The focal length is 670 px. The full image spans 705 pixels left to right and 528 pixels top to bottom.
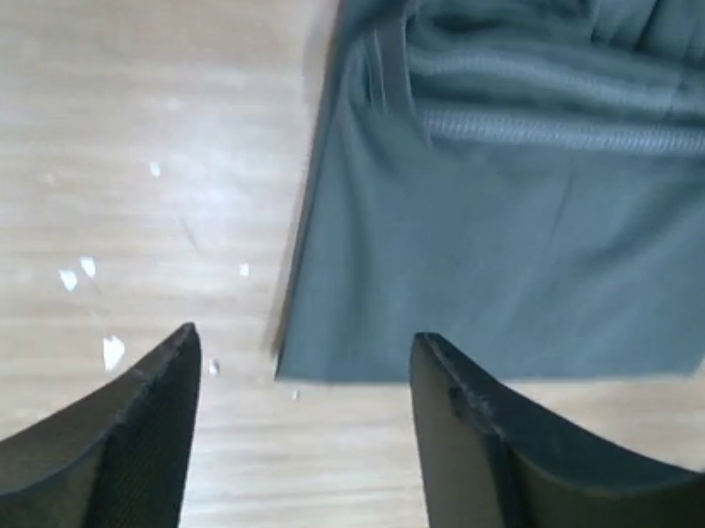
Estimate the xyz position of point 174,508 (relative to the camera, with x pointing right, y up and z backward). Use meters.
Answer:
(-0.030, -0.042, -0.113)

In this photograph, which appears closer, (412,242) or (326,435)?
(412,242)

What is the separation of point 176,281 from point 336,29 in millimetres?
125

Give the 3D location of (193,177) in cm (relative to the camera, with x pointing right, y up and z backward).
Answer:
(-6.5, 3.5, -26.8)

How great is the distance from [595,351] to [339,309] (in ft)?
0.491

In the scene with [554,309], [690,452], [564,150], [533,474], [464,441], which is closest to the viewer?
[533,474]

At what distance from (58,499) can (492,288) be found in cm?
28.7

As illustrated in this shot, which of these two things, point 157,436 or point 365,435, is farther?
point 365,435

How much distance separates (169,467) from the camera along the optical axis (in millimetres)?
107

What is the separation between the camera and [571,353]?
1.196 feet

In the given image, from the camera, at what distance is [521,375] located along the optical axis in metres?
0.365

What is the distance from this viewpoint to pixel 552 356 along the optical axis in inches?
14.29

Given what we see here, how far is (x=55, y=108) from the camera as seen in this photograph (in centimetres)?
24.2

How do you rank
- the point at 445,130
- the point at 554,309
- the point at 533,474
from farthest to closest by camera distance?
the point at 554,309
the point at 445,130
the point at 533,474

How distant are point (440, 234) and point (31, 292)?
0.590 ft

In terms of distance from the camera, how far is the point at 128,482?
3.28 inches

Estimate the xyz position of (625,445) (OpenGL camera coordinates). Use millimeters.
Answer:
(168, -112, -417)

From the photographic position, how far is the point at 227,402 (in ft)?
1.073

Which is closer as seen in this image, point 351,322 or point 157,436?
point 157,436

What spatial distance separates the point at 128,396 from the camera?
98mm

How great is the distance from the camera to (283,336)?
31.7 centimetres

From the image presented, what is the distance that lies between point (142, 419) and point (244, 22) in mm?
189

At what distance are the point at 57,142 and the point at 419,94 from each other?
14.1 cm
